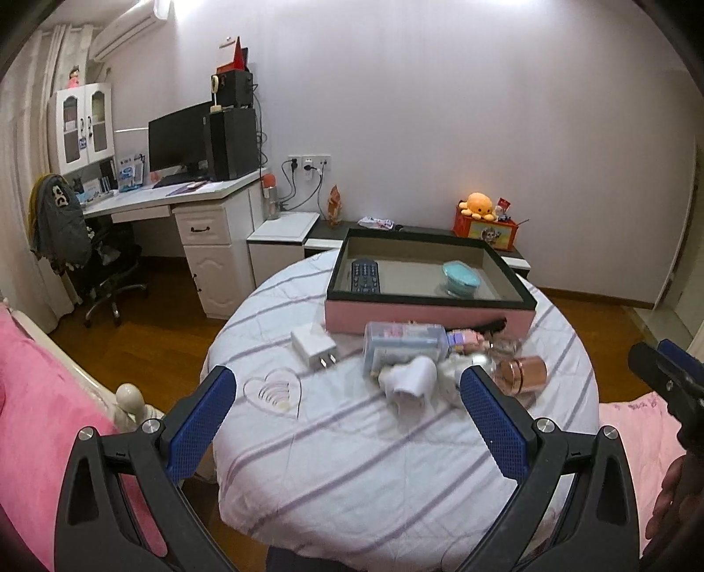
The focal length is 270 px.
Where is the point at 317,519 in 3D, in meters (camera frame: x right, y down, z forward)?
(-0.024, 0.191, 0.165)

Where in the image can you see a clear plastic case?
(402, 345)

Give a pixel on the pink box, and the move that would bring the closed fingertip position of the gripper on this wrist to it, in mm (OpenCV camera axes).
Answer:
[422, 314], offset (95, -4, 192)

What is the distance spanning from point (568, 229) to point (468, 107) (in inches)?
42.23

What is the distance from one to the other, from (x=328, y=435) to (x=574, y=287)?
89.54 inches

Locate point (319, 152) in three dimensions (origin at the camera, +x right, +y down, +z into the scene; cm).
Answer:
(-14.7, -76.9, 137.5)

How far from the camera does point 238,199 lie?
1.162 meters

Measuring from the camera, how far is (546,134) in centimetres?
107.9

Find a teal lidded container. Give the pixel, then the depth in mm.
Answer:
(460, 278), 396 mm

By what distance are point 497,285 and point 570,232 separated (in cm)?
165.2

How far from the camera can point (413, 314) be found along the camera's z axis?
32.3 cm

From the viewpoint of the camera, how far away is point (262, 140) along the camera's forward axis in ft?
4.448

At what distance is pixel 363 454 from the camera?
21.7cm

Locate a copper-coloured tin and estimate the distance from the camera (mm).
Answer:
[523, 374], 241 mm

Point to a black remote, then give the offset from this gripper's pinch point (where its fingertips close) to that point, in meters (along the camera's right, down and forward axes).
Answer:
(365, 275), offset (0.032, -0.058, 0.303)

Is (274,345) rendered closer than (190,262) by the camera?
Yes

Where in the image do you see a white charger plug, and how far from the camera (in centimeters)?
(313, 345), 31.2 centimeters

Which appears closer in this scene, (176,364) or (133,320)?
(176,364)

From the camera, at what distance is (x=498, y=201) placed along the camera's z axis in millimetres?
1384

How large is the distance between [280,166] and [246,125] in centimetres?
34.0

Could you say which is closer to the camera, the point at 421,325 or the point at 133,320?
the point at 421,325

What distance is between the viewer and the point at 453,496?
0.173 metres

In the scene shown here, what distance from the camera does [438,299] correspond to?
1.022 feet
